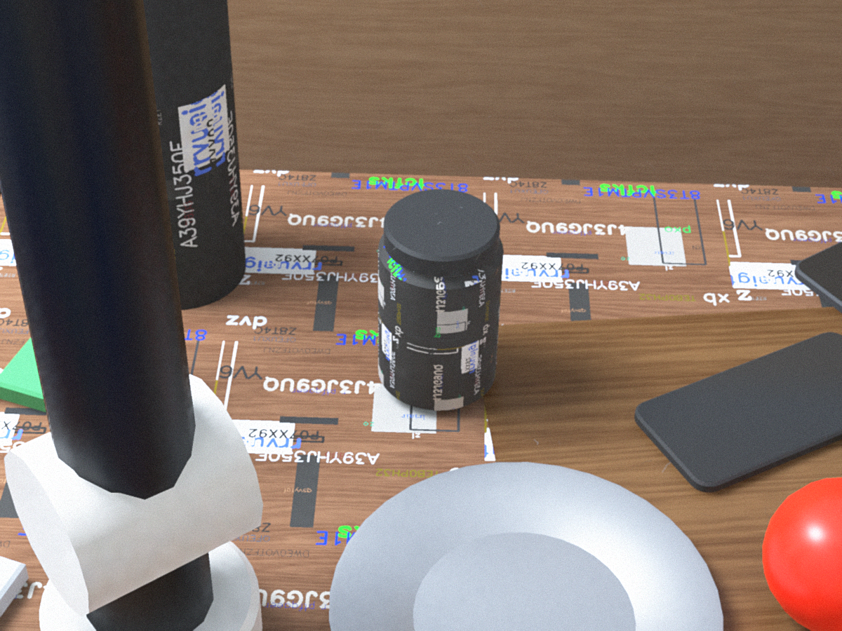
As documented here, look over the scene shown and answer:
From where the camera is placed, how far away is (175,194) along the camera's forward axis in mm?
966

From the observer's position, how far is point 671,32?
4.428ft

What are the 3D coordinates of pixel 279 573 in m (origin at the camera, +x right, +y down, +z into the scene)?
(-0.077, 0.140, 0.864)

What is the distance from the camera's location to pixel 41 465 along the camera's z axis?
2.328ft

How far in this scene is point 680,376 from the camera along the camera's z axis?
3.238 ft

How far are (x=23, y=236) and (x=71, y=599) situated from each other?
20.1 centimetres

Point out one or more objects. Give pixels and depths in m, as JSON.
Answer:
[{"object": "jar", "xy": [439, 299], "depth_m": 0.894}]

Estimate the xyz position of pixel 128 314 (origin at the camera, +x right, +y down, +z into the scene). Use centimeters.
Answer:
(-12.0, 0.0, 64.8)

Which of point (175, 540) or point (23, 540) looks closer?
point (175, 540)

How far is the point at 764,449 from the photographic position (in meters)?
0.929

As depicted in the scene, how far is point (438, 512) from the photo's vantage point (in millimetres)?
883

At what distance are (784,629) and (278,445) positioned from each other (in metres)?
0.306

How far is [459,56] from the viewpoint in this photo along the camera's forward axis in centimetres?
137.1

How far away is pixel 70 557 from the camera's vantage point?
2.328 feet

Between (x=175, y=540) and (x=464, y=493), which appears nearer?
(x=175, y=540)

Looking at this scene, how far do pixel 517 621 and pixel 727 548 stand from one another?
0.433 ft

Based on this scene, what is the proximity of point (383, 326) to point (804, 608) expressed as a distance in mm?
290

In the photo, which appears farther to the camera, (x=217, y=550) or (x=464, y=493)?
(x=464, y=493)
